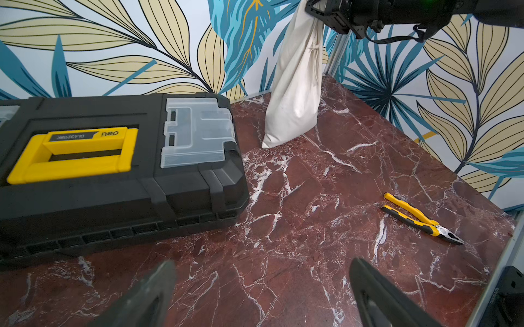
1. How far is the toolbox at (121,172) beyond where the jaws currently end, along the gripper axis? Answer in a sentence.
That'd be 13.2 centimetres.
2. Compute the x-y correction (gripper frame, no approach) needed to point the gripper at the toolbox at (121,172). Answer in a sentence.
To center the toolbox at (121,172) on the tool axis, the gripper moves 17.1 centimetres to the left and 2.2 centimetres down.
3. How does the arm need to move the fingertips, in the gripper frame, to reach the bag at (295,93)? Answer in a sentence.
Move the gripper 7.5 centimetres to the right, 3.3 centimetres up and 36.2 centimetres forward.
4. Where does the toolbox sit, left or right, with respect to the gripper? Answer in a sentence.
For the toolbox, it's left.
